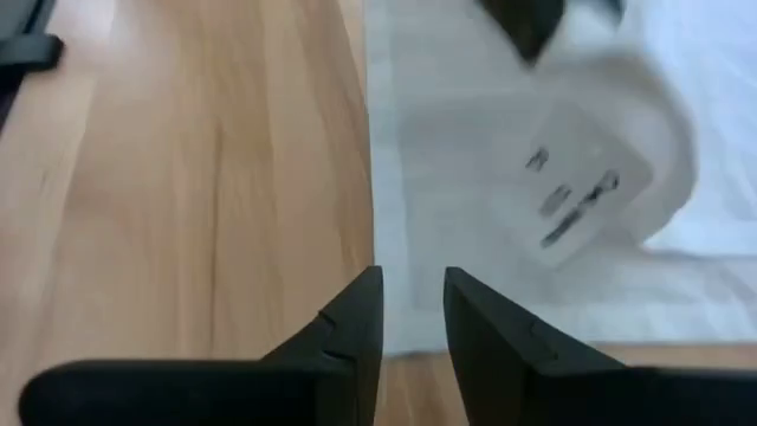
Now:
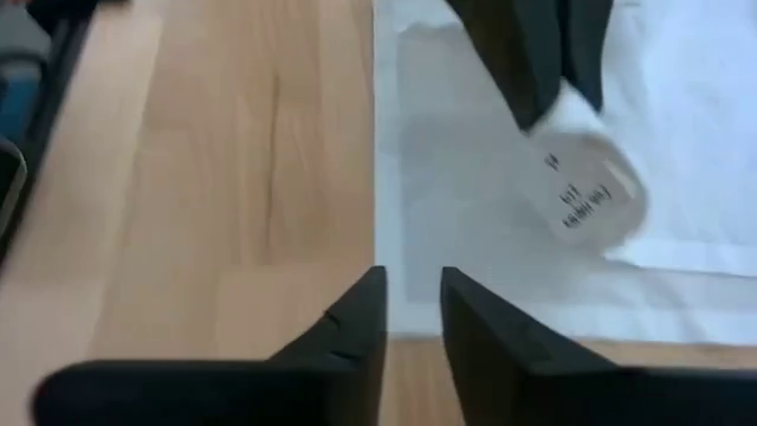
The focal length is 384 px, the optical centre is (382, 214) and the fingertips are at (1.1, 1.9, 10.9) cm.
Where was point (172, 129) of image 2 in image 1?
[98, 202]
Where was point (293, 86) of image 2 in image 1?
[239, 139]
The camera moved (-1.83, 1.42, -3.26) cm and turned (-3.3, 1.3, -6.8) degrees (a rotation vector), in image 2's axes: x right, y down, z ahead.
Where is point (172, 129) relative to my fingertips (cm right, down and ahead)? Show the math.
In image 1: (98, 202)
Lens distortion: small
Corrected for the turn = (98, 202) rotated by (3.3, -1.3, 6.8) degrees = (87, 145)
Parallax in x = 87 - 172 = -85 px
Pixels from centre = 87 - 382 = -295 px
Depth = (focal length * move right - pixels from centre * move ahead) / parallax = (384 * (-1.83) - (-295) * (-3.26)) / (-85) = (-702.72 - 961.7) / (-85) = -1664.42 / (-85) = 19.6 cm
Right of the camera: about -10.9 cm
Down from the camera: about -4.4 cm
From the fingertips = (right, down, depth) - fingertips = (-10.9, -4.4, 19.6) - (1.1, 1.9, 10.9) = (-12.0, -6.3, 8.7) cm
Would closing now pinch that exact spot? no
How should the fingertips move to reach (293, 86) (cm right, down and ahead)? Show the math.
In image 1: (239, 139)
Lens distortion: small
Corrected for the turn = (239, 139) rotated by (3.3, -1.3, 6.8) degrees = (238, 98)
Parallax in x = 238 - 293 = -55 px
Pixels from centre = 238 - 382 = -144 px
Depth = (focal length * move right - pixels from centre * move ahead) / parallax = (384 * (-1.83) - (-144) * (-3.26)) / (-55) = (-702.72 - 469.44) / (-55) = -1172.16 / (-55) = 21.3 cm
Right of the camera = (x - centre x) * depth / focal length = (293 - 382) * 21.3 / 384 = -4.9 cm
Down from the camera = (y - centre y) * depth / focal length = (86 - 214) * 21.3 / 384 = -7.1 cm
From the fingertips = (right, down, depth) - fingertips = (-4.9, -7.1, 21.3) - (1.1, 1.9, 10.9) = (-6.0, -9.0, 10.4) cm
Would closing now pinch that exact spot? no
